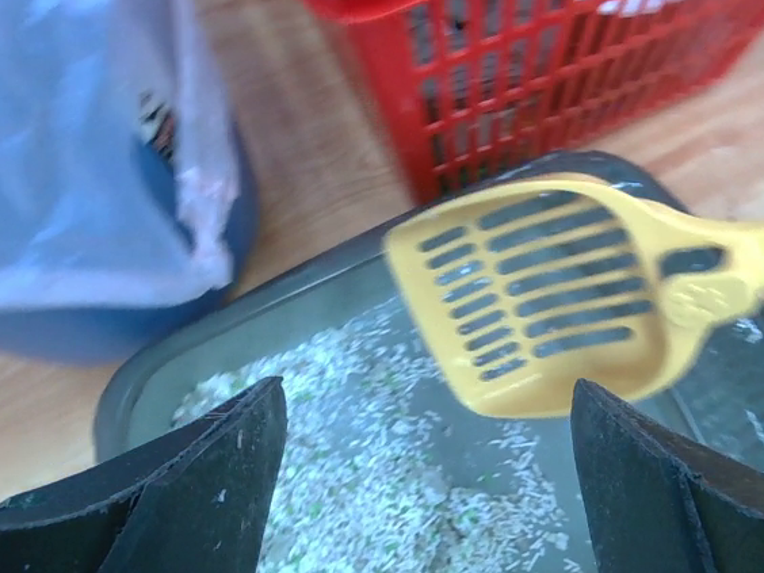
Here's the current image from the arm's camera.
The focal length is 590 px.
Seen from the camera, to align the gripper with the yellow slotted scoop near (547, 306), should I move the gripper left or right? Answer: right
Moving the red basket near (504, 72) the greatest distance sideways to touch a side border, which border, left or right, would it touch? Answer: left
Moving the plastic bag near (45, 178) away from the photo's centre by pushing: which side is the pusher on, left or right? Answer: right
